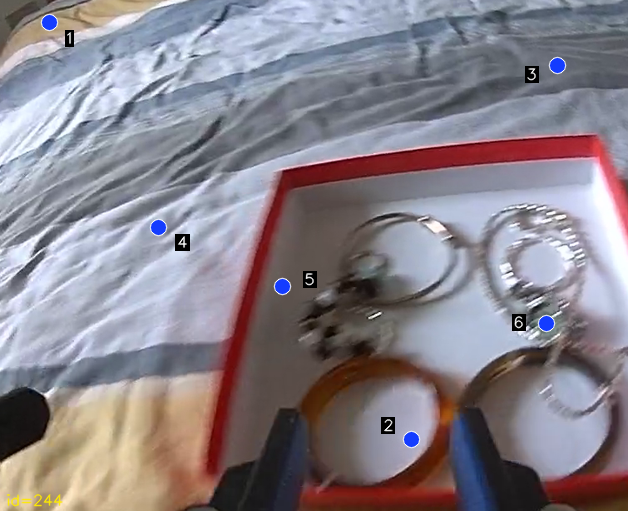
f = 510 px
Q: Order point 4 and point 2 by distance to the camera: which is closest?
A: point 2
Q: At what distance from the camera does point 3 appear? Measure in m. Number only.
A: 0.413
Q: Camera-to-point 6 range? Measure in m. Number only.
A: 0.234
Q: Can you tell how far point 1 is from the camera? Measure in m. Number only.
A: 1.351
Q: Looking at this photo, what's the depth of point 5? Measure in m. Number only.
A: 0.304
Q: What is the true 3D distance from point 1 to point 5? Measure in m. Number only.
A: 1.544
